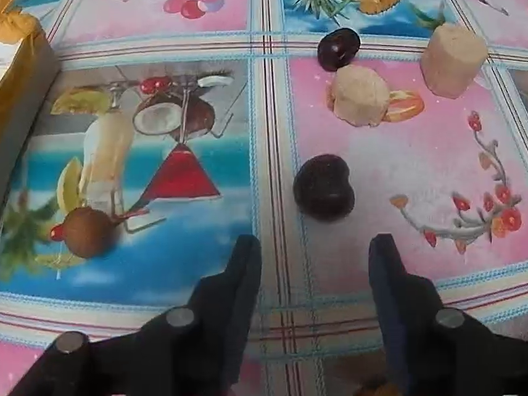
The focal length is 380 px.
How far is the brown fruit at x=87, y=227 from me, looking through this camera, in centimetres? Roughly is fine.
12 cm
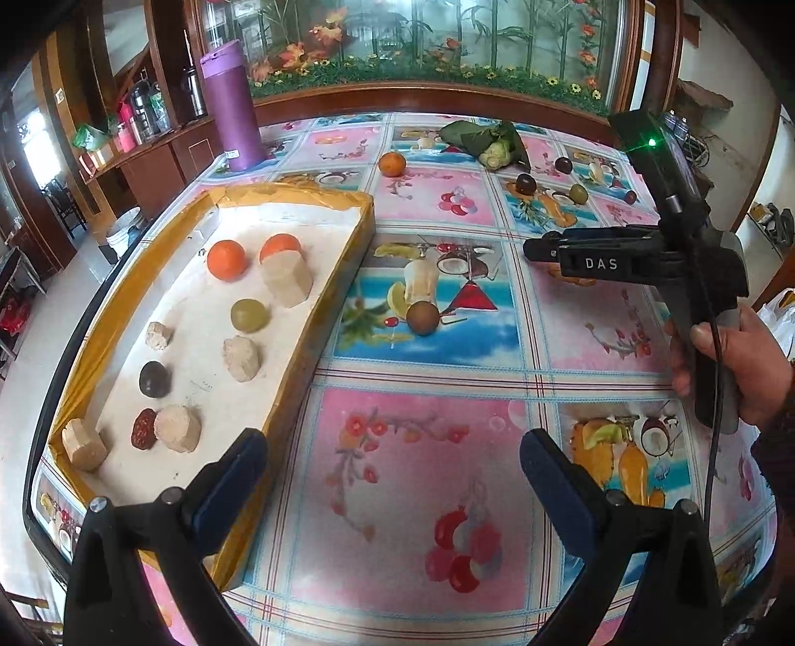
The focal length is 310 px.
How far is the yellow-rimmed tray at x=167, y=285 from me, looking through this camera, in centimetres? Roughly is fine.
23 cm
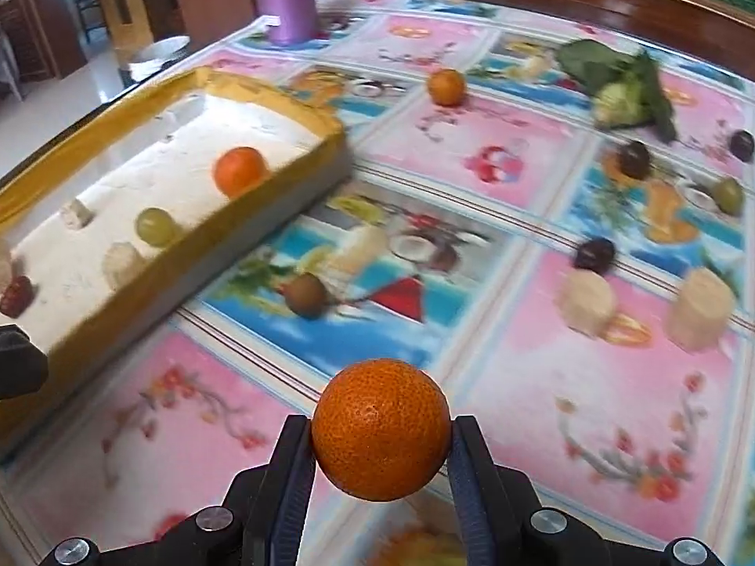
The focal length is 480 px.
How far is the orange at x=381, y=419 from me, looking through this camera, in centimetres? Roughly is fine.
11 cm
